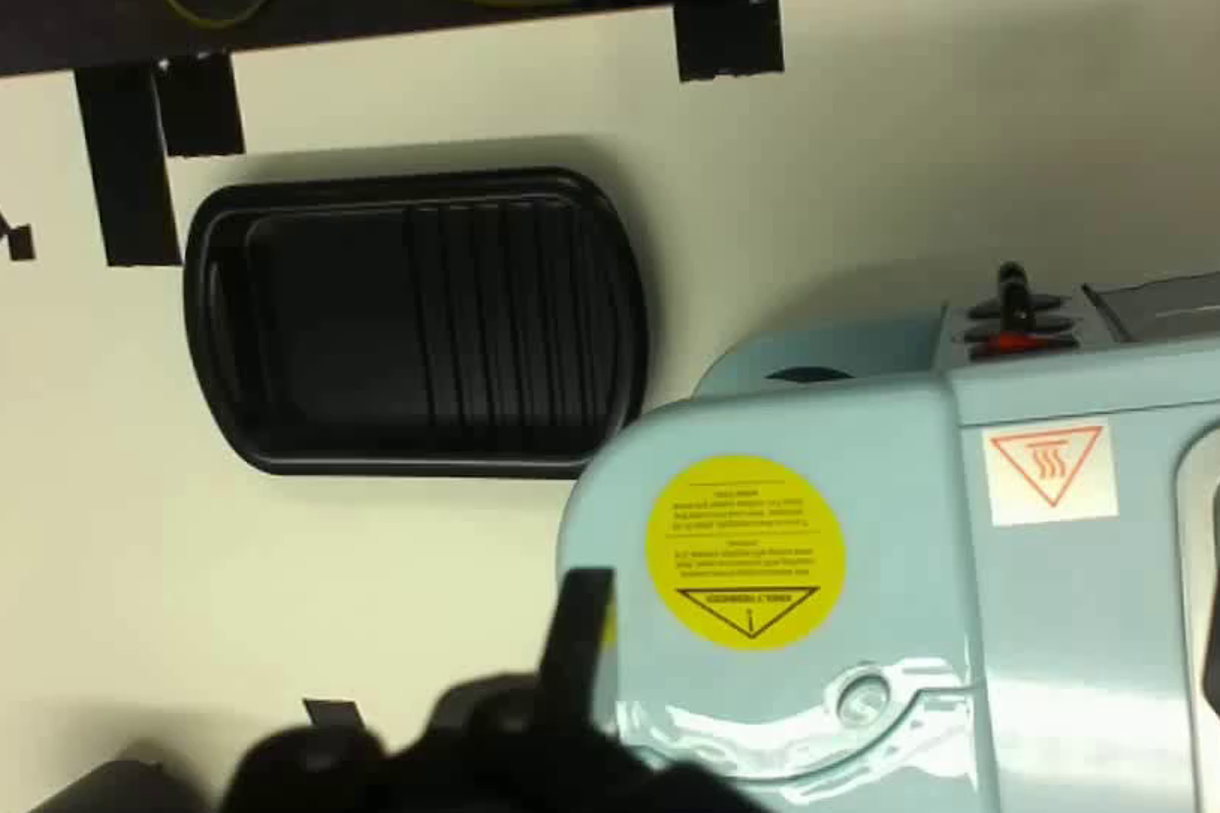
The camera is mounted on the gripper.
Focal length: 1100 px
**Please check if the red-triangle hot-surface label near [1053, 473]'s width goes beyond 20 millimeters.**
Yes.

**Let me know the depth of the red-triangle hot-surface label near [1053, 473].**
I'd estimate 322 millimeters.

